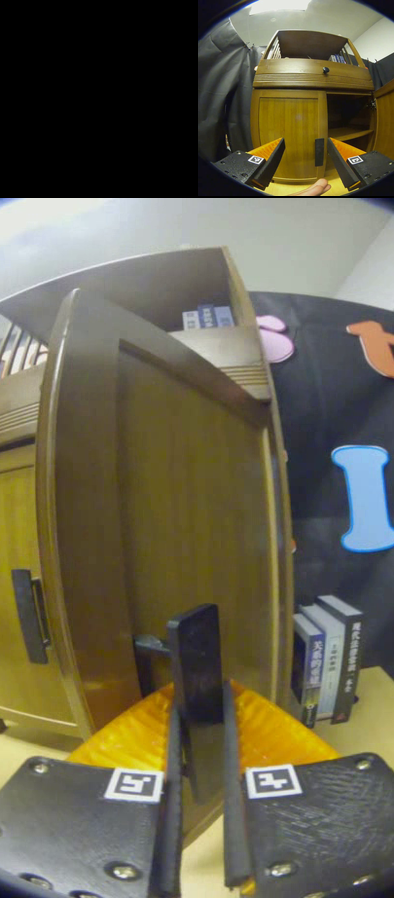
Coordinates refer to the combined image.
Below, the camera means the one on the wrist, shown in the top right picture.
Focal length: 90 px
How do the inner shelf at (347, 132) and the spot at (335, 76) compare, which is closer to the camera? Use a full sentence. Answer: Out of the inner shelf at (347, 132) and the spot at (335, 76), closest to the camera is the spot at (335, 76).
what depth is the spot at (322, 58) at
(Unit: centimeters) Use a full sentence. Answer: The z-distance from the camera to the spot at (322, 58) is 71.1 centimeters.
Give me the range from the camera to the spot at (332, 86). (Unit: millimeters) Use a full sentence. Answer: Relative to the camera, the spot at (332, 86) sits at a depth of 284 millimeters.
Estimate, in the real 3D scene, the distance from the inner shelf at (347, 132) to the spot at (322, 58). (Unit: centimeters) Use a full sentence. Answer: The inner shelf at (347, 132) and the spot at (322, 58) sit about 72.2 centimeters from each other.
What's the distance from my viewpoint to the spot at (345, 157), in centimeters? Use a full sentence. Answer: The spot at (345, 157) sits 6.8 centimeters from the camera.
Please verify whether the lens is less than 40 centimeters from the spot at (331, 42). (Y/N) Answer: N.
